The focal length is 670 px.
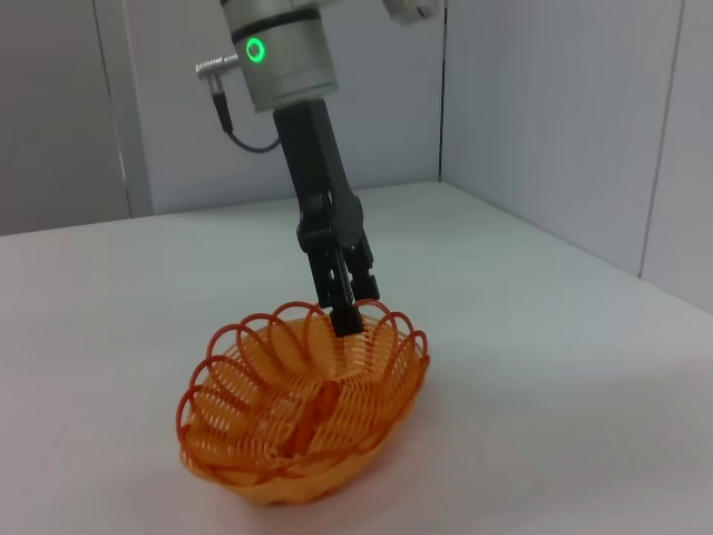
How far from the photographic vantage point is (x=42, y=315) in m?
0.60

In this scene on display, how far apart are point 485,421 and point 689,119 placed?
1.064 ft

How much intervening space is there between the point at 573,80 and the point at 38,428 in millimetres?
583

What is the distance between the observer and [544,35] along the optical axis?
2.419ft

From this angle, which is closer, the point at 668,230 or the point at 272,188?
the point at 668,230

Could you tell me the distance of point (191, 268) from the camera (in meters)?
0.70

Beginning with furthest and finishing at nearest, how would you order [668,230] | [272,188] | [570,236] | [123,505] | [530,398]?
[272,188], [570,236], [668,230], [530,398], [123,505]

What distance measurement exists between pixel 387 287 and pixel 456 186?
14.77 inches

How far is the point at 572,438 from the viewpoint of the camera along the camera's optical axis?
419mm

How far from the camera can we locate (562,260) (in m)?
0.70

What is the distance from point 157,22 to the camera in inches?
31.92

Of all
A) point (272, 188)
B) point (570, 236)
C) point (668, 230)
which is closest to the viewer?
point (668, 230)

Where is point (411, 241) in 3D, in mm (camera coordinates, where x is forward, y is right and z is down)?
(763, 54, -32)

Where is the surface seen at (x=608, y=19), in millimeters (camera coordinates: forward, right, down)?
(643, 231, -236)

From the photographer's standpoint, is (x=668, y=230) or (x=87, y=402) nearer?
(x=87, y=402)

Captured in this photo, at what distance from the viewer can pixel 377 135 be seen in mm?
963

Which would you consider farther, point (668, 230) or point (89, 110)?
point (89, 110)

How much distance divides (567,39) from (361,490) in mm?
528

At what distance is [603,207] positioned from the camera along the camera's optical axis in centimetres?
68.5

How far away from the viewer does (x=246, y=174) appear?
913mm

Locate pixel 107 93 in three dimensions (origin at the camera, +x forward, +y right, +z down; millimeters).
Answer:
(1034, -389, -268)

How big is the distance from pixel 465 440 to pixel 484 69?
22.73 inches

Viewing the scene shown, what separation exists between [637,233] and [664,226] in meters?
0.03
